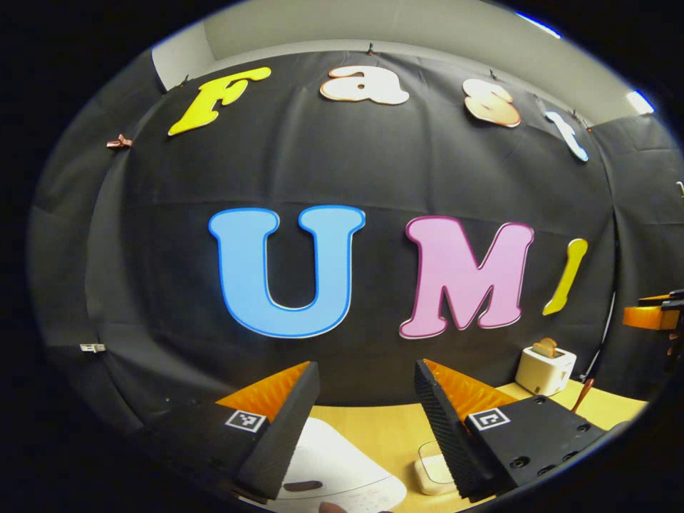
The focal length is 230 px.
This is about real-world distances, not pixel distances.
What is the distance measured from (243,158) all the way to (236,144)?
0.060 meters

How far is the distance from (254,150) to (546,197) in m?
0.768

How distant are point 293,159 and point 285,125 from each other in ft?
0.410

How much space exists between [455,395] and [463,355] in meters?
0.528

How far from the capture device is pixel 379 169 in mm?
448

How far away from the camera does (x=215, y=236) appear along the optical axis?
441mm

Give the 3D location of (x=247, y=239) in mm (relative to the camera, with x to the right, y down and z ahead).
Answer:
(-195, -41, 442)

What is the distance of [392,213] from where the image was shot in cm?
44.3

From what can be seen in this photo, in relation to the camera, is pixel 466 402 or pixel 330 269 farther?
pixel 330 269

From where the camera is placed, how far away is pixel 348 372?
47.7 centimetres

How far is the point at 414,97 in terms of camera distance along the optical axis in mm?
461

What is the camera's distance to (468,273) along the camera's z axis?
17.43 inches

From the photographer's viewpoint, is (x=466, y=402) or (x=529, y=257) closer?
(x=466, y=402)

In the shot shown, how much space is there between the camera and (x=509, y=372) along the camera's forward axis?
489mm

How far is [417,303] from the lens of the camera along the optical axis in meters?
0.450

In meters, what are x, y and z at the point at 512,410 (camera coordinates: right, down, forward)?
(0.063, 0.068, 0.048)
